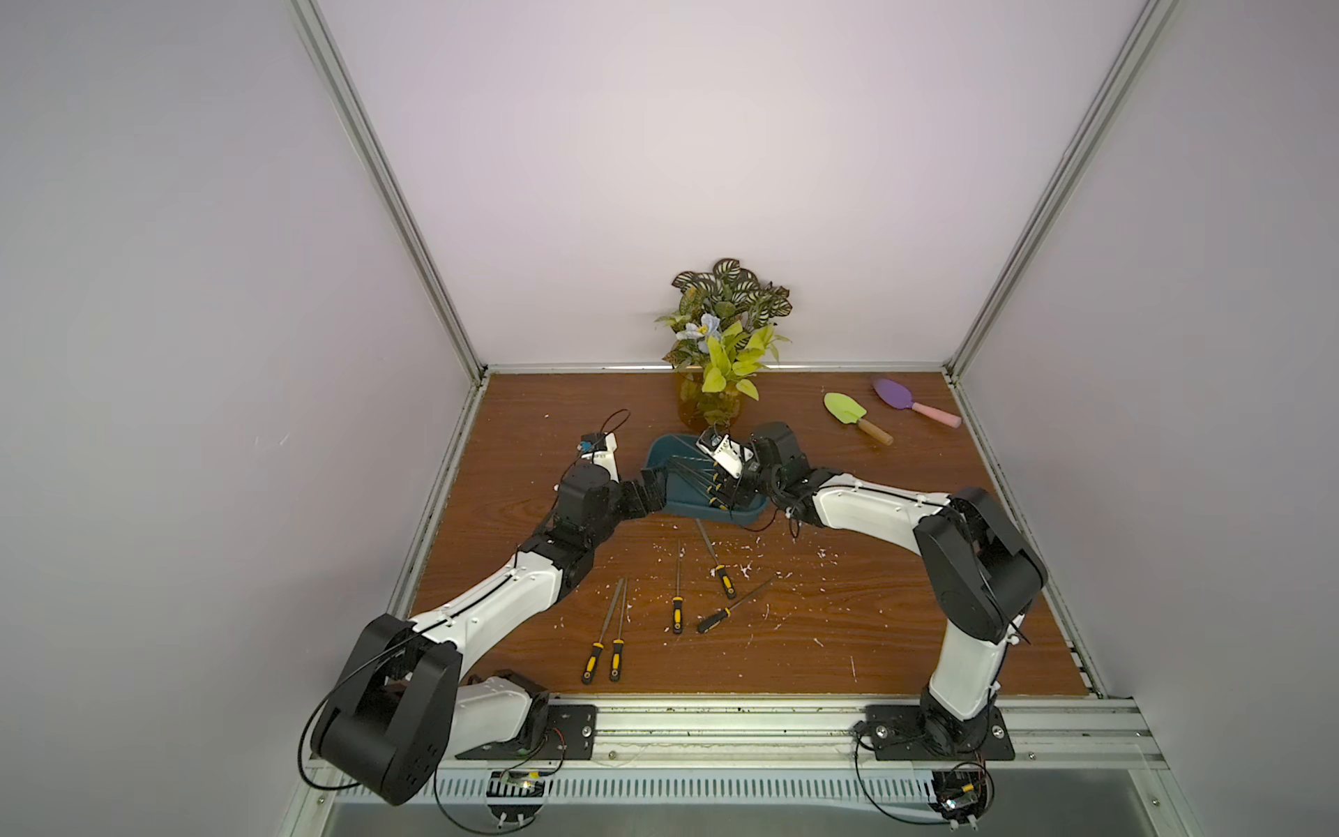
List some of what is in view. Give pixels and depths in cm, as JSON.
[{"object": "long file yellow handle", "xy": [591, 670], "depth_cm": 80.0}, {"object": "amber glass vase", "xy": [712, 411], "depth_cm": 111.4}, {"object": "purple trowel pink handle", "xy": [888, 390], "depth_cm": 118.9}, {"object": "teal plastic storage box", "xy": [687, 473], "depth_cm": 104.2}, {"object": "artificial plant bouquet", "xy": [725, 317], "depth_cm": 105.8}, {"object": "aluminium rail", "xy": [727, 736], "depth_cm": 76.4}]
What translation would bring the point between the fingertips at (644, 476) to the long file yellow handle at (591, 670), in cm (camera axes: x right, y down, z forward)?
-7.6, 29.9, -7.6
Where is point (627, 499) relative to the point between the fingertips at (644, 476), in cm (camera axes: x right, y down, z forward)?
-1.7, 2.5, -9.8
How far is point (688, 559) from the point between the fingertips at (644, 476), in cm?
18.7
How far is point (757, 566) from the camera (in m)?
0.92
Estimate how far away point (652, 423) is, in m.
1.14
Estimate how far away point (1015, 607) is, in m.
0.51
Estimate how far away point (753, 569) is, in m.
0.92
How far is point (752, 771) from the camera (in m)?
0.73
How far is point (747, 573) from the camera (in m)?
0.91
